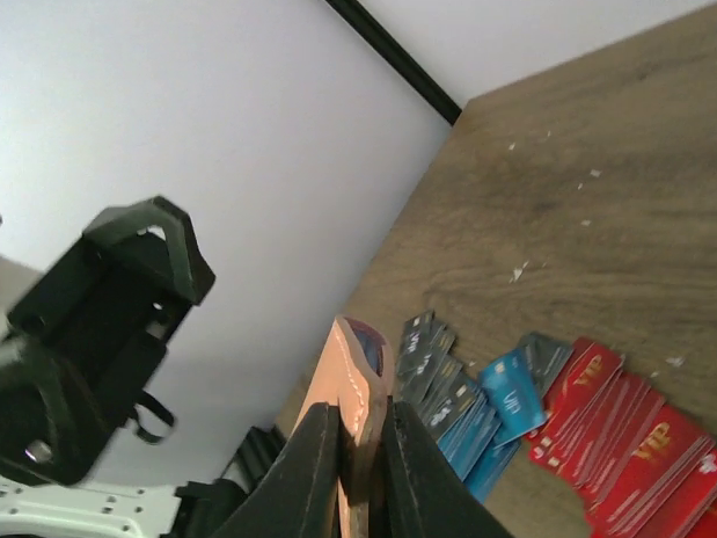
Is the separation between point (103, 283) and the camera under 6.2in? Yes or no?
No
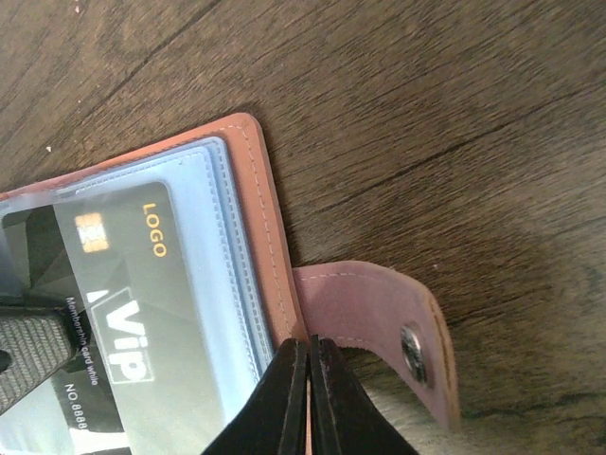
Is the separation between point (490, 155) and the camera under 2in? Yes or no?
No
